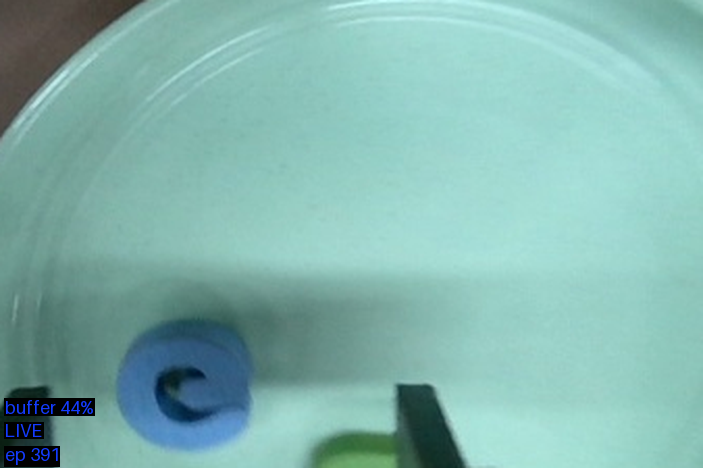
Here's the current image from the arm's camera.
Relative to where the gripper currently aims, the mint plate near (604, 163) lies 3.3 in right and 1.9 in up.
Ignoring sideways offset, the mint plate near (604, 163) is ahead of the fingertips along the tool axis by 0.7 in.
